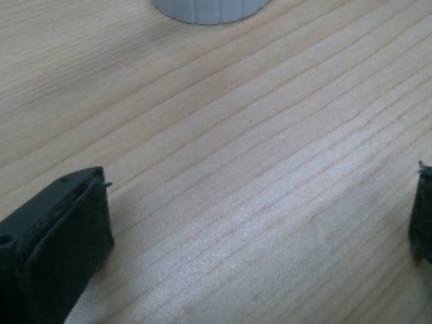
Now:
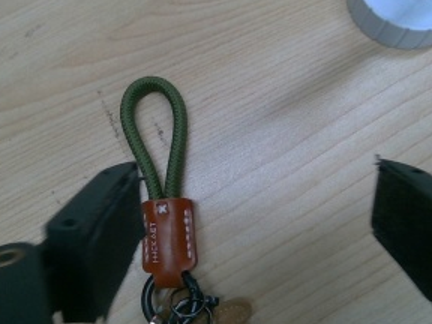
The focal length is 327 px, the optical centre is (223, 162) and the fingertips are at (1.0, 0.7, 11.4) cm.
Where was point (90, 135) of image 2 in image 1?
out of view
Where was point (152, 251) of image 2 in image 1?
out of view
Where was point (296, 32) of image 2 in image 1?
[83, 16]
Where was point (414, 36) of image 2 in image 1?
[208, 4]
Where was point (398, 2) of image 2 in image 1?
out of view
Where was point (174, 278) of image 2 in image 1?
out of view
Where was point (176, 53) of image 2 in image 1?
out of view
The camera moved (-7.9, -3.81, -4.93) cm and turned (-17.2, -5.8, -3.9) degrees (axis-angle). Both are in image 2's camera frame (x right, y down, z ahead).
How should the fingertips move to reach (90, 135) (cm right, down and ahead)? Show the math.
Same point in image 1: out of view, so can't triangulate
Depth ≈ 16.9 cm
Right of the camera = (x − centre x) × depth ÷ focal length = (90 − 223) × 16.9 ÷ 327 = -6.9 cm
Down from the camera = (y − centre y) × depth ÷ focal length = (135 − 162) × 16.9 ÷ 327 = -1.4 cm
From the fingertips = (right, down, depth) − fingertips = (-6.9, -1.4, 16.9) − (1.0, 0.7, 11.4) = (-7.9, -2.1, 5.5) cm
Is that point where the fingertips would close? no
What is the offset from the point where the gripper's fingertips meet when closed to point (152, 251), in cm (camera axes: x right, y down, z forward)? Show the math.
Same point in image 1: out of view, so can't triangulate
Depth ≈ 14.5 cm
Right of the camera = (x − centre x) × depth ÷ focal length = (152 − 223) × 14.5 ÷ 327 = -3.1 cm
Down from the camera = (y − centre y) × depth ÷ focal length = (251 − 162) × 14.5 ÷ 327 = 3.9 cm
From the fingertips = (right, down, depth) − fingertips = (-3.1, 3.9, 14.5) − (1.0, 0.7, 11.4) = (-4.1, 3.2, 3.1) cm
Is that point where the fingertips would close? no
